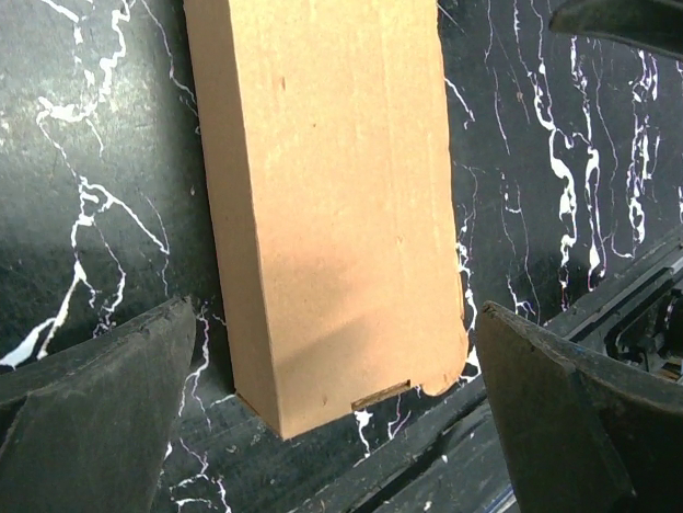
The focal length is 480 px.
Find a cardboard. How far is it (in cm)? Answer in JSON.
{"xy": [319, 57], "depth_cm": 16.4}
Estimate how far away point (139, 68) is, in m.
0.179
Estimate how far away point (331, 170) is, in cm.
17.0
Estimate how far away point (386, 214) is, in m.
0.186
